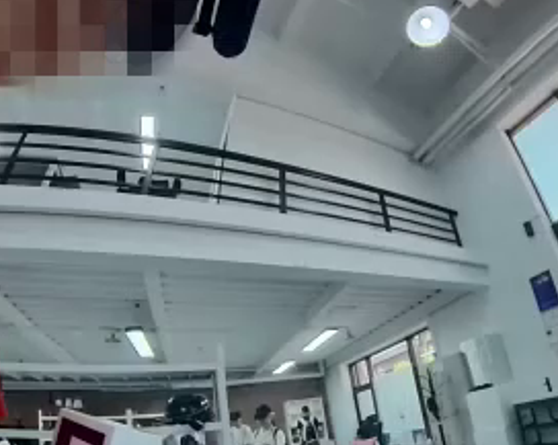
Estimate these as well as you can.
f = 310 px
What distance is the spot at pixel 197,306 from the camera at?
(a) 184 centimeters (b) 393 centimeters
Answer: (b) 393 centimeters
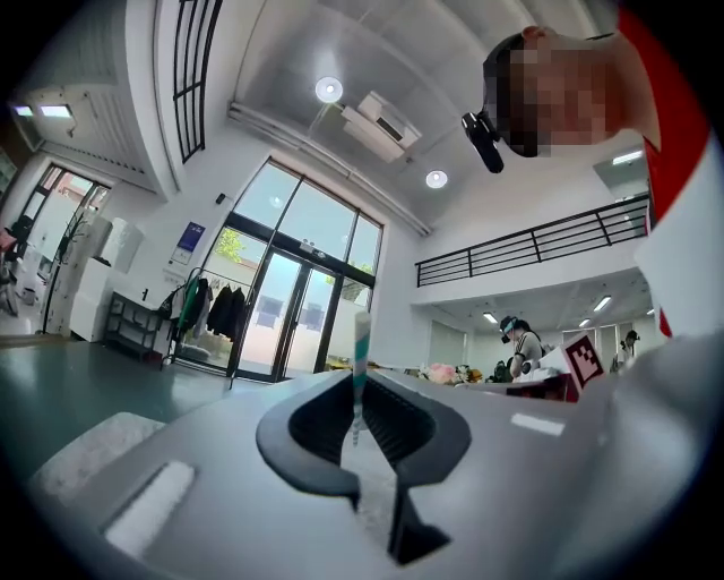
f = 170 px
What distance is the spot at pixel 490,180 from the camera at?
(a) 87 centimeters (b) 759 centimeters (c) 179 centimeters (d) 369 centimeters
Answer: (d) 369 centimeters
